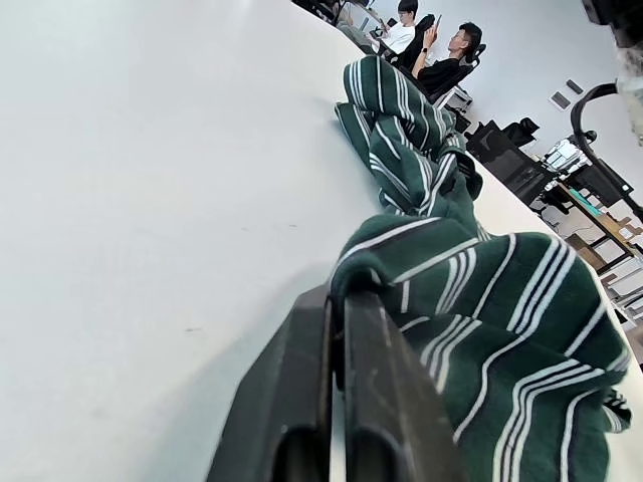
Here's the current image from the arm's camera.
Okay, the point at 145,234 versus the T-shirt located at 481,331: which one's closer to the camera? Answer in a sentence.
Of the T-shirt located at 481,331 and the point at 145,234, the one nearer the lens is the point at 145,234.
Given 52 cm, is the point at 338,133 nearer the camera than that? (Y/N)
Y
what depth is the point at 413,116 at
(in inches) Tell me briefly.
The point at 413,116 is at a depth of 10.4 in.
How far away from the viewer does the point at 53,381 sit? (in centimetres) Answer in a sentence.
Relative to the camera, the point at 53,381 sits at a depth of 6.8 cm.
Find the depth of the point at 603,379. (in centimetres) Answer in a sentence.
In camera coordinates, the point at 603,379 has a depth of 13.9 cm.
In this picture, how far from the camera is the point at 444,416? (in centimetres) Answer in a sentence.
The point at 444,416 appears at a camera distance of 5.9 cm.
